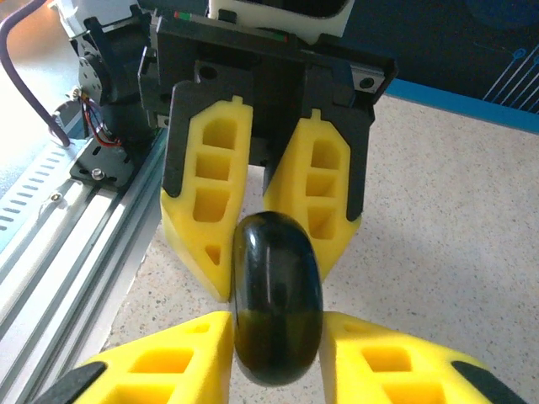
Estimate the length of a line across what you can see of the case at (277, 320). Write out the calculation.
Physical span ≈ 4.5 cm
Opposite edges: (271, 211), (281, 384)
Apparent span = √((281 − 271)² + (384 − 211)²) = 173 px
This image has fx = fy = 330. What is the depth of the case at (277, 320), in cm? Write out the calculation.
Depth = focal length × physical span / apparent span = 330 × 4.5 / 173 = 8.6 cm
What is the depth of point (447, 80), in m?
0.637
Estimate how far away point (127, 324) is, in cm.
30.6
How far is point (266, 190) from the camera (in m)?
0.154
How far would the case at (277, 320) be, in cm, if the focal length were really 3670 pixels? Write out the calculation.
Depth = focal length × physical span / apparent span = 3670 × 4.5 / 173 = 95.5 cm
